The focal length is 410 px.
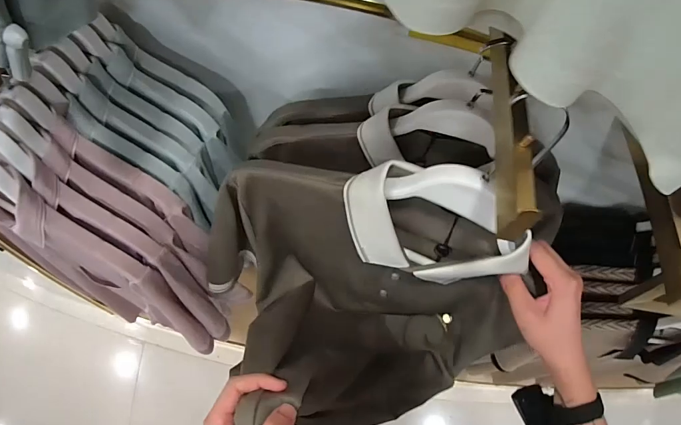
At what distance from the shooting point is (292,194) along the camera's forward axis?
16.02 inches

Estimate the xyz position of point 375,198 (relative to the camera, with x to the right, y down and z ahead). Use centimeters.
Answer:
(3.1, -1.3, 36.0)

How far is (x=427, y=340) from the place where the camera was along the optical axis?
557mm

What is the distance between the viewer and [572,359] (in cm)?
33.4

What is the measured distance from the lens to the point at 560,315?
33.8 centimetres

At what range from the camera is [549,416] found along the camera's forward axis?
1.185 feet

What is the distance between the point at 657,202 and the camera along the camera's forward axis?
0.367 m

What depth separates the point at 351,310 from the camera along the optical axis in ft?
1.955

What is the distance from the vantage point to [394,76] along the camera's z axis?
0.568 m

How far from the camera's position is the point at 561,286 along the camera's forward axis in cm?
33.9
